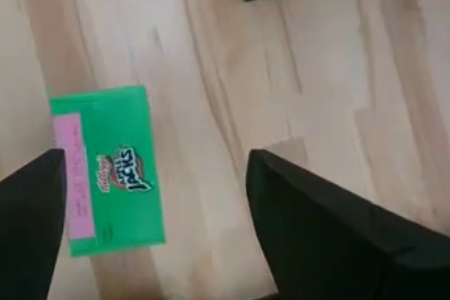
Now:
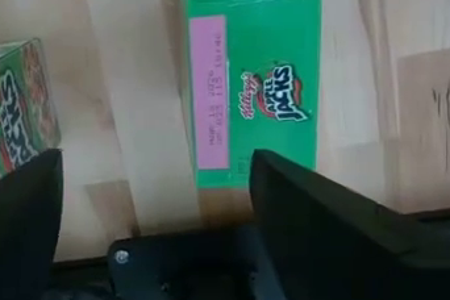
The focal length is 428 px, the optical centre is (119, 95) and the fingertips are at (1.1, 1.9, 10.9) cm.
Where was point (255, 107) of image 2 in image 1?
[110, 182]
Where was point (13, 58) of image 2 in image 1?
out of view
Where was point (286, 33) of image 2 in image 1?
[125, 122]
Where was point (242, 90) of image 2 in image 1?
[98, 169]
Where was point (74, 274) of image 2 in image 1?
out of view
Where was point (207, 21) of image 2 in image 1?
[67, 118]
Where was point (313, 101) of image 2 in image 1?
[154, 175]
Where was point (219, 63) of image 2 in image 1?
[78, 149]
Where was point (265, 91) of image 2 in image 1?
[115, 169]
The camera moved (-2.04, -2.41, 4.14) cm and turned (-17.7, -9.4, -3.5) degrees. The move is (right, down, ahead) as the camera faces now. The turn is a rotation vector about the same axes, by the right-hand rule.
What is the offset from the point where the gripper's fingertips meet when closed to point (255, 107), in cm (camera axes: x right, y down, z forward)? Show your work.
In image 1: (110, 182)
Lens distortion: small
Corrected for the turn = (110, 182) rotated by (17.7, 9.4, 3.5) degrees = (180, 50)
Shift in x = 180 - 255 = -75 px
Pixels from centre = 180 - 119 = 61 px
Depth = (focal length · move right - pixels from centre · move ahead) / shift = (428 · (-2.04) - 61 · 4.14) / (-75) = (-873.12 - 252.54) / (-75) = -1125.66 / (-75) = 15.0 cm
Right of the camera = (x - centre x) · depth / focal length = (255 - 119) · 15.0 / 428 = 4.8 cm
Down from the camera = (y - centre y) · depth / focal length = (107 - 95) · 15.0 / 428 = 0.4 cm
From the fingertips = (right, down, depth) - fingertips = (4.8, 0.4, 15.0) - (1.1, 1.9, 10.9) = (3.7, -1.5, 4.1) cm
Is that point where the fingertips would close? no
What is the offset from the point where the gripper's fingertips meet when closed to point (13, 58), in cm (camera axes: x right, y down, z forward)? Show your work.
In image 1: out of view, so can't triangulate
Estimated depth ≈ 22.1 cm
Right of the camera = (x - centre x) · depth / focal length = (13 - 119) · 22.1 / 428 = -5.5 cm
Down from the camera = (y - centre y) · depth / focal length = (58 - 95) · 22.1 / 428 = -1.9 cm
From the fingertips = (right, down, depth) - fingertips = (-5.5, -1.9, 22.1) - (1.1, 1.9, 10.9) = (-6.6, -3.8, 11.2) cm
Is that point where the fingertips would close? no
